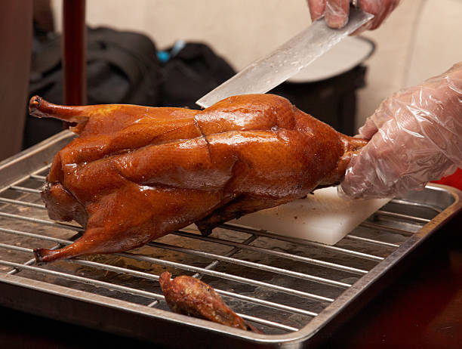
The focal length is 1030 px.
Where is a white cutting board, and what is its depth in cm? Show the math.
Pixel: (315, 217)
Edge pixels: (230, 223), (390, 199)
Size in the image = sqrt((390 - 230)^2 + (223 - 199)^2) = 162 px
True size: about 17.0 cm
Distance from the camera = focal length * true size / size in the image = 1030 * 17.0 / 162 = 108.1 cm
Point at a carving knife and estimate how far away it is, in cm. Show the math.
Pixel: (286, 60)
Edge pixels: (200, 105), (371, 14)
Size in the image = sqrt((371 - 200)^2 + (105 - 14)^2) = 194 px
True size: about 21.0 cm
Distance from the camera = focal length * true size / size in the image = 1030 * 21.0 / 194 = 111.5 cm
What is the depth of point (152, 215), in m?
0.996
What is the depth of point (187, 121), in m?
0.998
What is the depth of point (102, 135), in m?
1.022
